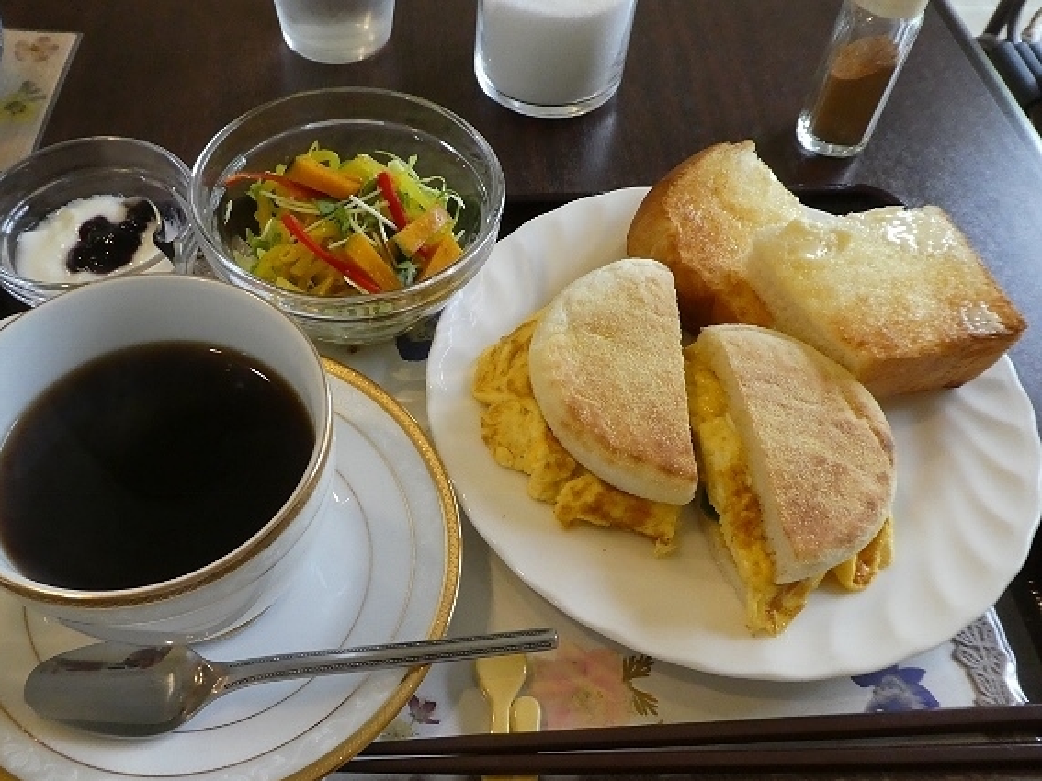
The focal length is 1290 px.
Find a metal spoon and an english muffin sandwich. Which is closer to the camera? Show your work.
Metal spoon: pixel (201, 680), depth: about 32.5 cm
English muffin sandwich: pixel (789, 469), depth: about 38.0 cm
Depths: 32.5 < 38.0
Answer: metal spoon
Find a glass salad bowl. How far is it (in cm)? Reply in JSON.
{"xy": [348, 206], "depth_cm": 44.6}
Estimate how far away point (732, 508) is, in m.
0.39
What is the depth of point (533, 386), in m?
0.40
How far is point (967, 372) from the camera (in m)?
0.42
